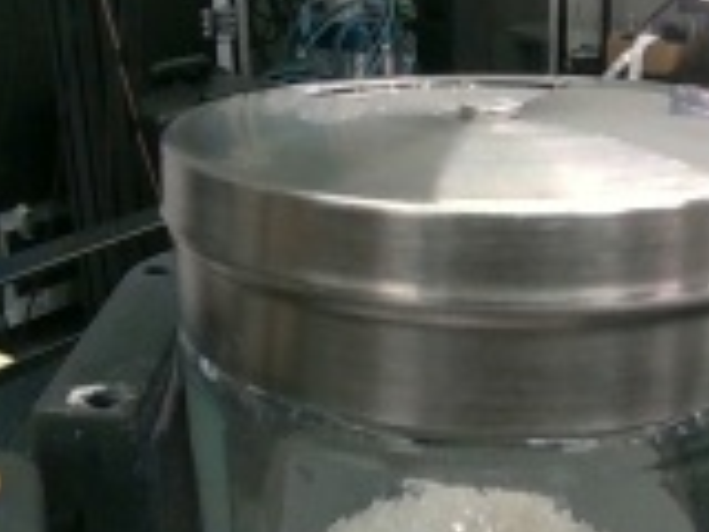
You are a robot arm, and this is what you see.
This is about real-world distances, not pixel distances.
Distance, the spot at (x=166, y=454) to the spot at (x=157, y=348)? Answer: Around 11 millimeters
Length of the straight line joining the spot at (x=86, y=472) and the spot at (x=95, y=139)? Answer: Around 1344 millimeters
Guess how far the spot at (x=334, y=68) is from the lens. Answer: Around 2251 millimeters
Find the depth of the spot at (x=86, y=472). Answer: Around 73 millimeters
Report the depth value at the spot at (x=157, y=348). Answer: Around 85 millimeters
Estimate how far the spot at (x=152, y=321) lies from the spot at (x=263, y=321) in the physical scene. Answer: Around 26 millimeters
Tell me which of the spot at (x=263, y=321) and the spot at (x=95, y=139) sits nearer to the lens. Answer: The spot at (x=263, y=321)
